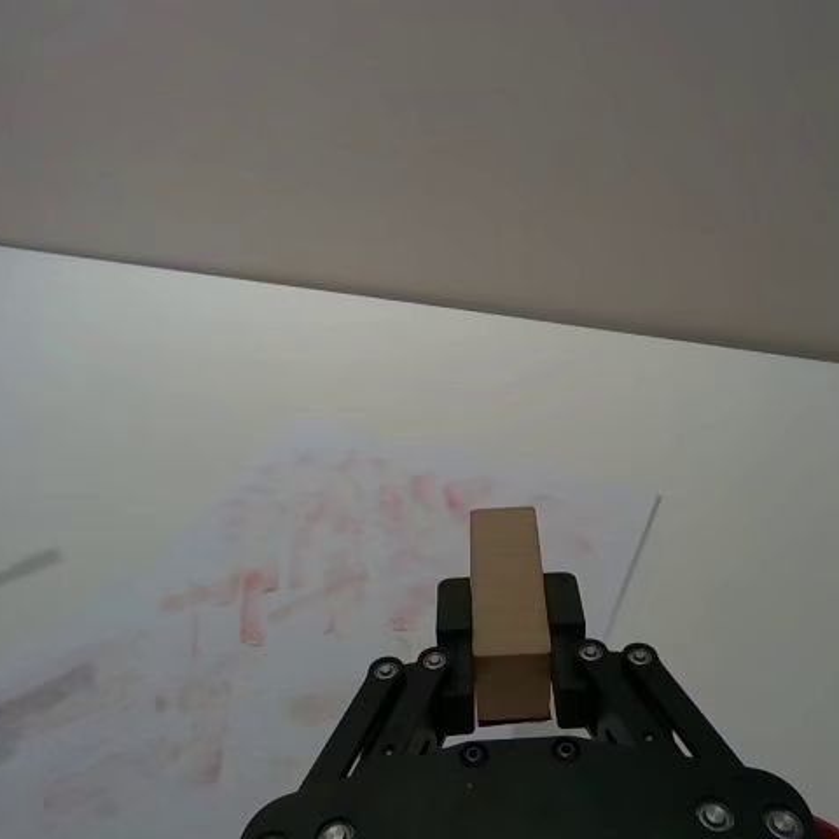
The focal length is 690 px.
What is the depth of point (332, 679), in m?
0.25
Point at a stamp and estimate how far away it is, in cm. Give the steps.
Pixel: (509, 603)
Edge pixels: (506, 507), (515, 720)
Apparent span = √((515 - 506)² + (720 - 507)²) = 213 px
True span ≈ 5.3 cm
Depth = focal length × true span / apparent span = 690 × 5.3 / 213 = 17.2 cm
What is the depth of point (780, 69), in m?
0.34
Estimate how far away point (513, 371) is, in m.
0.42
